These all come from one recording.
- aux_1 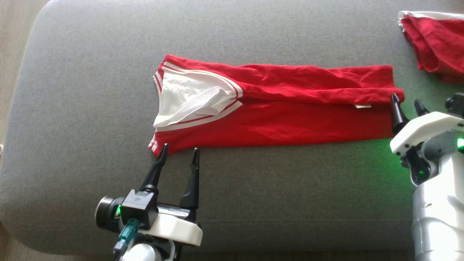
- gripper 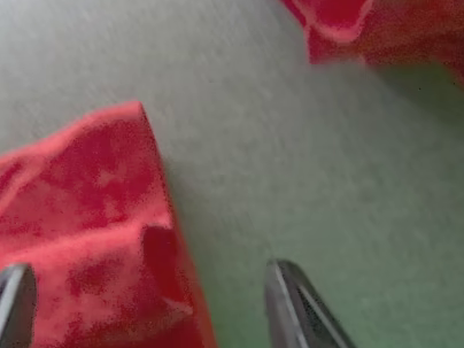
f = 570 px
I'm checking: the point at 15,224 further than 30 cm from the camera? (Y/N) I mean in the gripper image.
N
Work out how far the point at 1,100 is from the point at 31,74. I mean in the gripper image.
roughly 1.6 cm
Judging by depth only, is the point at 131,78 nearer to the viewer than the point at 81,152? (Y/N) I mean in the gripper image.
N
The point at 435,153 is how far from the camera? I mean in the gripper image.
roughly 16.8 cm
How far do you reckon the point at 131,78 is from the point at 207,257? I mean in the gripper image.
roughly 8.1 cm
